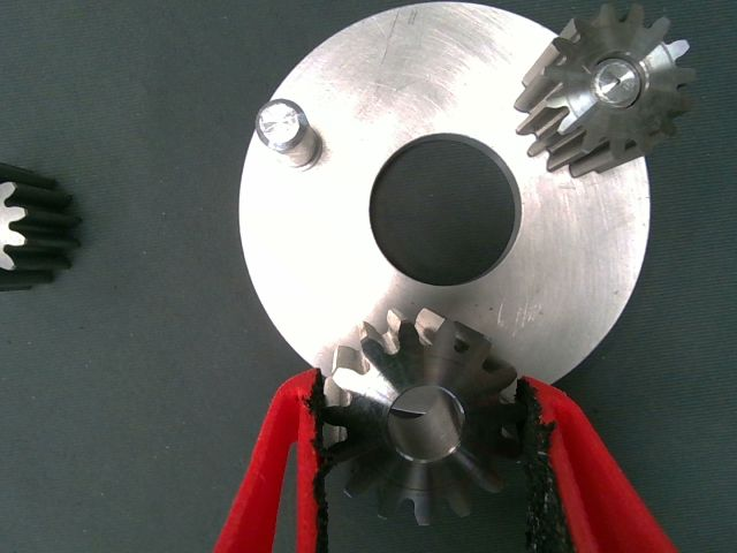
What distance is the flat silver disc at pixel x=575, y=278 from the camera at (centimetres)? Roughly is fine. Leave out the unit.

15

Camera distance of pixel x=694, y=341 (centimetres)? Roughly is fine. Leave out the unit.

15

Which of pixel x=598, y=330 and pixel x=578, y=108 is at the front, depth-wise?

pixel x=578, y=108

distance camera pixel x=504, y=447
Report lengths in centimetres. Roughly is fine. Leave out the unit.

9

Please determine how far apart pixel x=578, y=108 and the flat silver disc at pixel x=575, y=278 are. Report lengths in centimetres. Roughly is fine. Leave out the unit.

5

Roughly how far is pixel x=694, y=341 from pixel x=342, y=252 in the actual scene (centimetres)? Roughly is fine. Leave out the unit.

13

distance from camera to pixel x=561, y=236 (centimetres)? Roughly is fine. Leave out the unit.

15

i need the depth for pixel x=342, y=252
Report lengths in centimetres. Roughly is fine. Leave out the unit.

15

